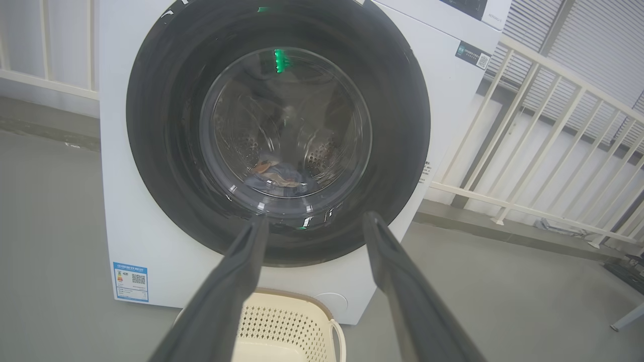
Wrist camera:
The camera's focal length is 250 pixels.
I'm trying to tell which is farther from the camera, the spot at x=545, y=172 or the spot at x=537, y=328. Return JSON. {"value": "spot at x=545, y=172"}
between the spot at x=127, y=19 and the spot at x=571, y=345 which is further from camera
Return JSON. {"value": "spot at x=571, y=345"}
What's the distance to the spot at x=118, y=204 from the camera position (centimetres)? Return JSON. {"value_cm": 40.9}
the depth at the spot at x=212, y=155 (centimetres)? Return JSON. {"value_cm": 41.6}
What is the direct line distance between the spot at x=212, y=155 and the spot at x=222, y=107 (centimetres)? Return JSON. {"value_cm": 8.4}
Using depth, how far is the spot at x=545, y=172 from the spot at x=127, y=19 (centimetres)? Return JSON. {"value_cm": 211.1}
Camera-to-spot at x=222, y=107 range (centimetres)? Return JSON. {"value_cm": 39.3}
